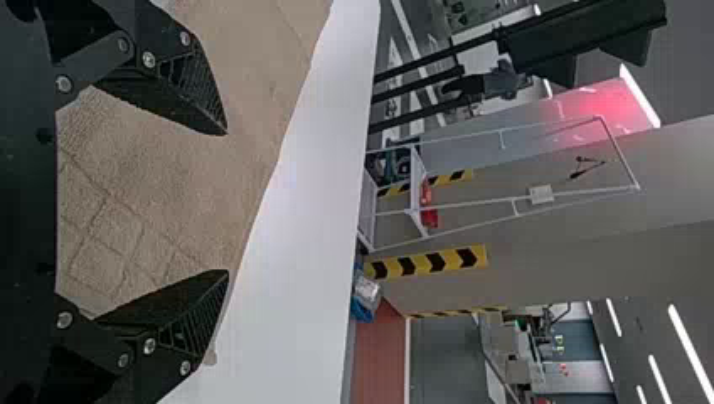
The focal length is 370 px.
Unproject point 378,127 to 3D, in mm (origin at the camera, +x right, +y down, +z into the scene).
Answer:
(104, -493, 2458)

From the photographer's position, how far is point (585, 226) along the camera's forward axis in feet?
6.41

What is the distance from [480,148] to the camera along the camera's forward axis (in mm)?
2586

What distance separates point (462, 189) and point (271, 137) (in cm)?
221.1

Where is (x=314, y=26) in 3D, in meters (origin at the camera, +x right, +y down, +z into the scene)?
(-0.074, -0.268, 0.559)

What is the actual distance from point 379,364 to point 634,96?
7.947 feet

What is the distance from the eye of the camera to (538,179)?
2.25m

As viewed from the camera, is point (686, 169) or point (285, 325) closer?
point (285, 325)

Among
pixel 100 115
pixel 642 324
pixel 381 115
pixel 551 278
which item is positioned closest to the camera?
pixel 100 115

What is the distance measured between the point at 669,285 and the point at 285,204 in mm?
2672

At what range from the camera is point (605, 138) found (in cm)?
221.9

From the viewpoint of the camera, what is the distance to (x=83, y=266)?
19.9 cm

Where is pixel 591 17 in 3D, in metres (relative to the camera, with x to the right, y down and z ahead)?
(1.183, -0.944, 1.868)

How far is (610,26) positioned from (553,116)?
727 mm

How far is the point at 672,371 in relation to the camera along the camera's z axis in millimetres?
5705

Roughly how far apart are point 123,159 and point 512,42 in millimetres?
2226

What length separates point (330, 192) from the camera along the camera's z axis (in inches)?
20.41

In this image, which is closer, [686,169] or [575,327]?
[686,169]

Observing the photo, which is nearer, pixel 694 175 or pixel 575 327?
pixel 694 175

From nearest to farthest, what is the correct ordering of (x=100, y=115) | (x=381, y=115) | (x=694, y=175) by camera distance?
(x=100, y=115) → (x=694, y=175) → (x=381, y=115)

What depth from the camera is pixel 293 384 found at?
1.187 ft

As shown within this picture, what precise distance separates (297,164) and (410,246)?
1.98 m

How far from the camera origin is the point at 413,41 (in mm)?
5982
